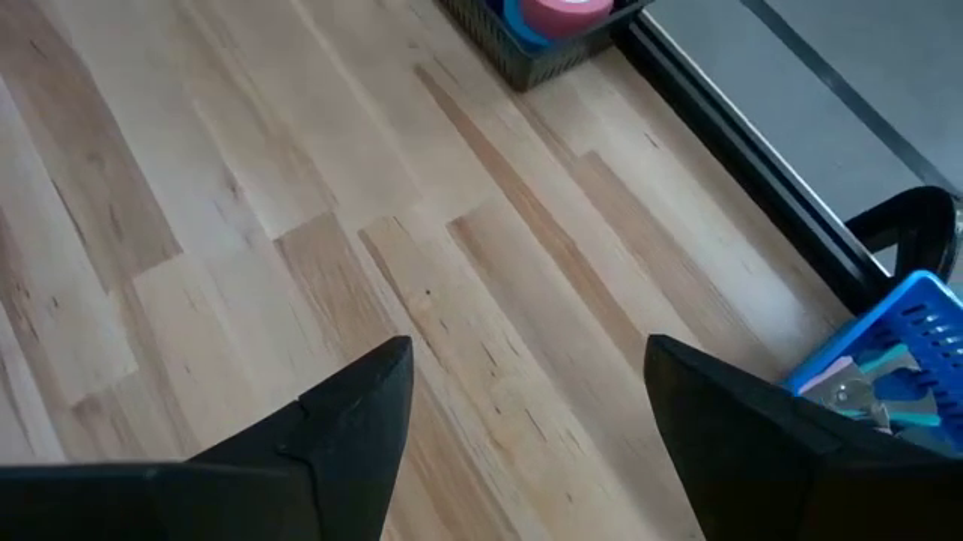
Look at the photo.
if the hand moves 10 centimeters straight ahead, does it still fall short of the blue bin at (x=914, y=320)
yes

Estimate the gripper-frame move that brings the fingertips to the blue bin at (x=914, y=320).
right by 22.1 centimeters, down by 6.3 centimeters, forward by 14.1 centimeters

